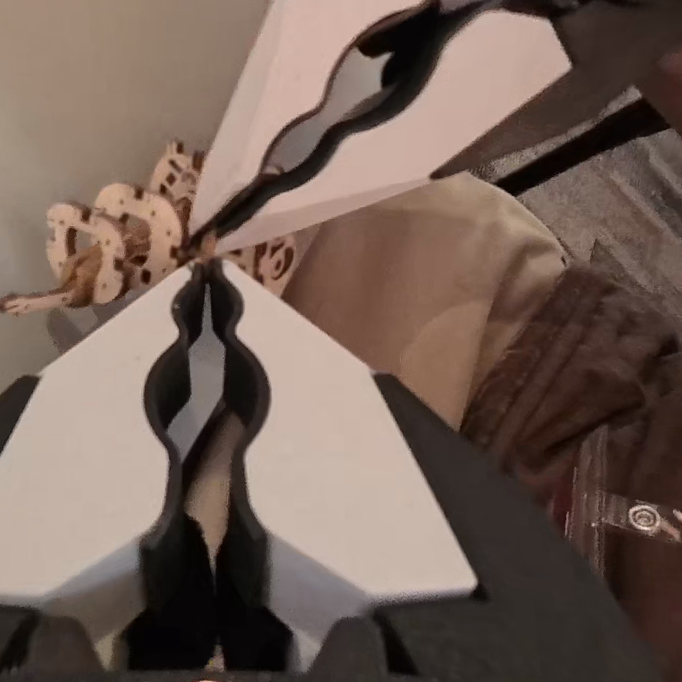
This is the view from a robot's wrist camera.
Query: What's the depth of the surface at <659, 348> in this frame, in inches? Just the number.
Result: 17
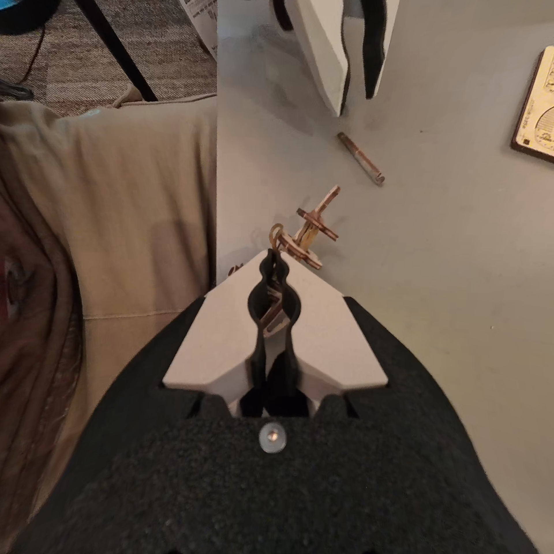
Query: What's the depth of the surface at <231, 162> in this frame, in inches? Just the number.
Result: 7
